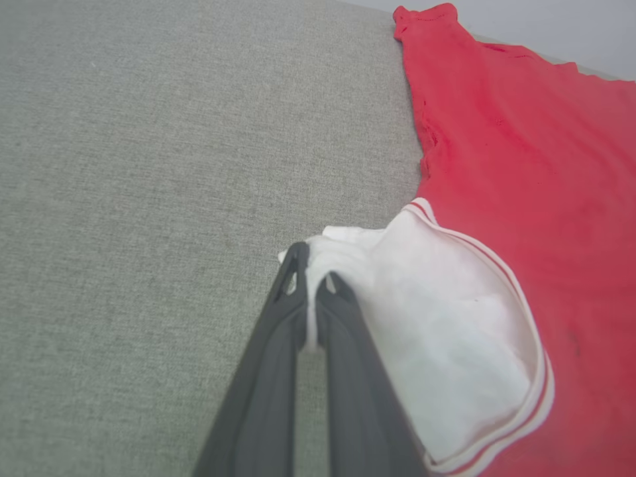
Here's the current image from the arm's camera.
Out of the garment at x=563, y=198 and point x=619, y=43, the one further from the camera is point x=619, y=43.
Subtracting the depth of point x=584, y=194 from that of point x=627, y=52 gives 32.0 cm.
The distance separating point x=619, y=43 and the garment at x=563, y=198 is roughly 61.1 cm.
